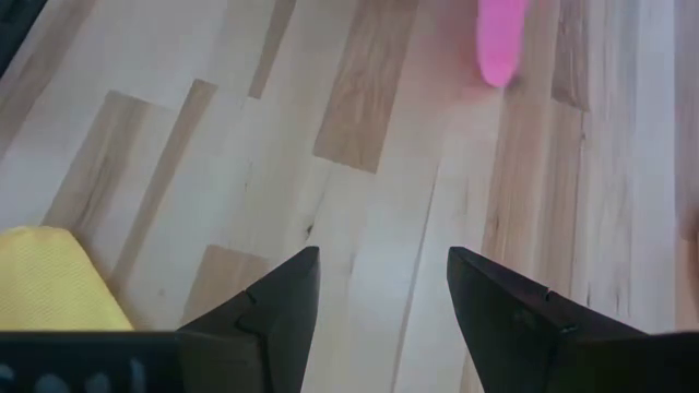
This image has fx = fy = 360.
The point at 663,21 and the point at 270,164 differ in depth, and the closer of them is the point at 270,164.
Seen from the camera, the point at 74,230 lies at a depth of 19.7 cm.
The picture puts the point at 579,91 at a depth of 30.7 cm.
